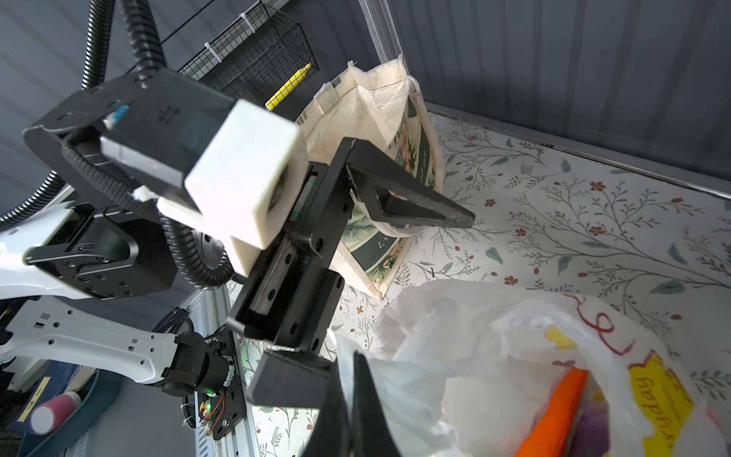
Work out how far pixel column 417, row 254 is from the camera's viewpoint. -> I'd say 18.8 in.
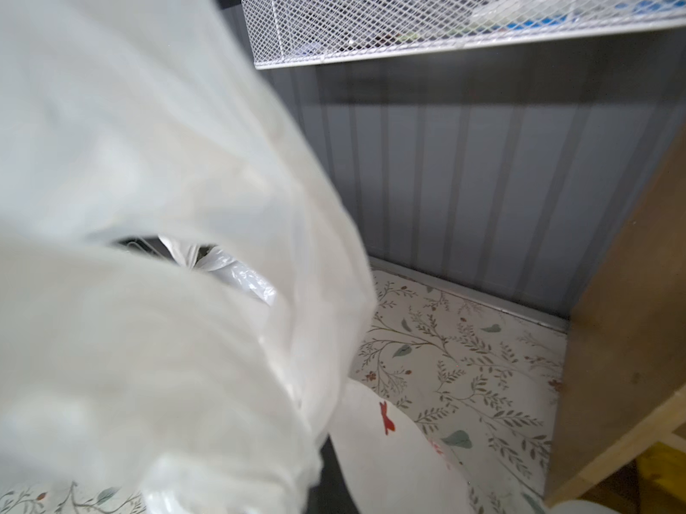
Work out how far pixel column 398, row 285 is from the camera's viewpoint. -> I'd say 21.4 in.
